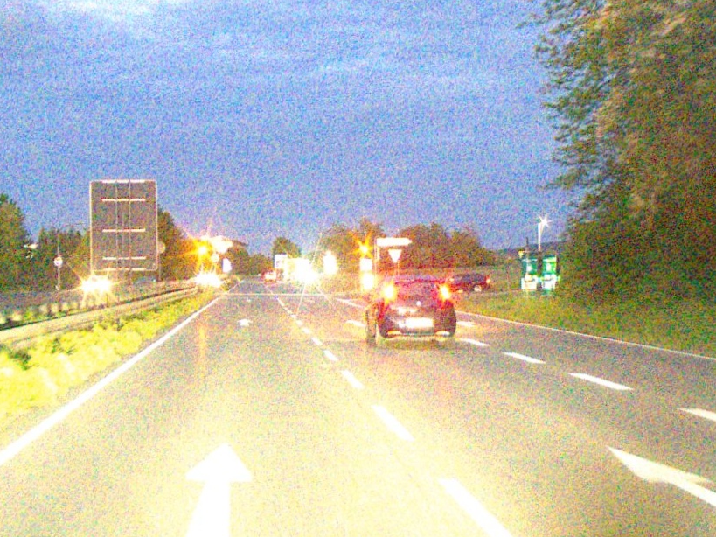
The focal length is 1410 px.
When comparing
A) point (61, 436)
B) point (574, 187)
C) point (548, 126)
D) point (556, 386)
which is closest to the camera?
point (61, 436)

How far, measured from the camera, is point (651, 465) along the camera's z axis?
11751mm

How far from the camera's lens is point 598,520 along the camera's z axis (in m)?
9.16

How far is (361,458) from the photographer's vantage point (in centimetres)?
1192

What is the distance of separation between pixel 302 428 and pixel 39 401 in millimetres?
3552

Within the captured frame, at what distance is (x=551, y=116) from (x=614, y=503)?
41105mm

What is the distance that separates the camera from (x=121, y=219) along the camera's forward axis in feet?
175

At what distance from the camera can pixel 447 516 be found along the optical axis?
9198 mm

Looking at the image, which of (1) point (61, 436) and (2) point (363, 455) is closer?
(2) point (363, 455)

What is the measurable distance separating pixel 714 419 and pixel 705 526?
6953mm

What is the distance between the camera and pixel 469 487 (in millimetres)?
10463

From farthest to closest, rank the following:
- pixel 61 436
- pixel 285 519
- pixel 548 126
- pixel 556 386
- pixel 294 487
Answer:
pixel 548 126
pixel 556 386
pixel 61 436
pixel 294 487
pixel 285 519

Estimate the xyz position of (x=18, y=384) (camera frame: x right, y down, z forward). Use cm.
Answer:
(-377, 123, 1550)

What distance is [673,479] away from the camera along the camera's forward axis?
432 inches

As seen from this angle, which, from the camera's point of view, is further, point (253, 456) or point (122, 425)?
point (122, 425)

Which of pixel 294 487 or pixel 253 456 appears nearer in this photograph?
pixel 294 487

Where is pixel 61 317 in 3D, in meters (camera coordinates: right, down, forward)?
(-5.04, 0.80, 23.74)

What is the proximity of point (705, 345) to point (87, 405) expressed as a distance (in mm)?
17323

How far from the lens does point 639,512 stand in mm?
9491

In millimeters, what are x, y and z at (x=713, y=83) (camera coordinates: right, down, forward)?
(8697, -4318, 35297)

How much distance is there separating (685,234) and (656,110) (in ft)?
30.1

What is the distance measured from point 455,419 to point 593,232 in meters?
38.9

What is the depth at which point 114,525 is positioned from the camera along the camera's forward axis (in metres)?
8.71
